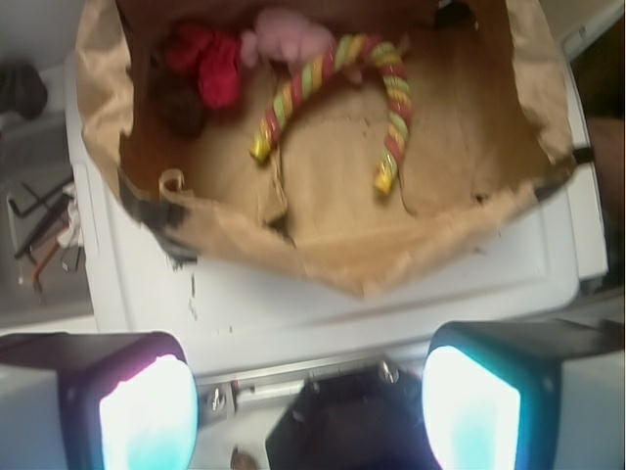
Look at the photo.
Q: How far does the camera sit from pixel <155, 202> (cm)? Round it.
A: 14 cm
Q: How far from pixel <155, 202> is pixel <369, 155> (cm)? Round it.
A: 20 cm
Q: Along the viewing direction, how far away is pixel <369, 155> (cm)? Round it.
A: 28 cm
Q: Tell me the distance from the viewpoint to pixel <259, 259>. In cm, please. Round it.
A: 15 cm
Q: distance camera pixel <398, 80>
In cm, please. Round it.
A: 26 cm
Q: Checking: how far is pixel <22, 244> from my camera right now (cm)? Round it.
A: 35 cm
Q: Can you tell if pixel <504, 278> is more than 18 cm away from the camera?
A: yes
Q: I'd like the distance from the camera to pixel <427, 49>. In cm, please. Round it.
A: 29 cm
